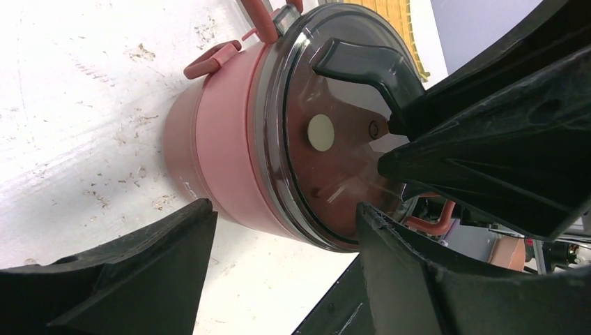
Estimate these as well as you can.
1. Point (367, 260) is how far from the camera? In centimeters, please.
12.3
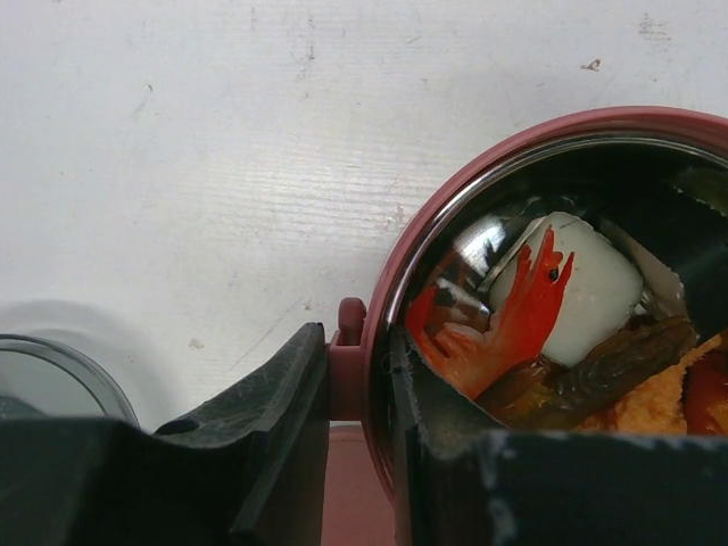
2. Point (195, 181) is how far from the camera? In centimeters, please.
29.3
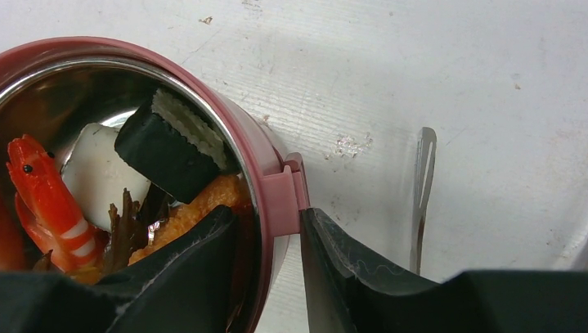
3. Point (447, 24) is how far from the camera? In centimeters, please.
26.5
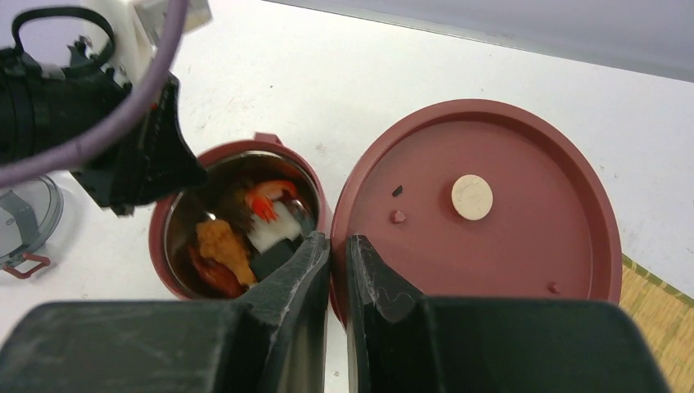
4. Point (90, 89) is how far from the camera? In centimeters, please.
20.2
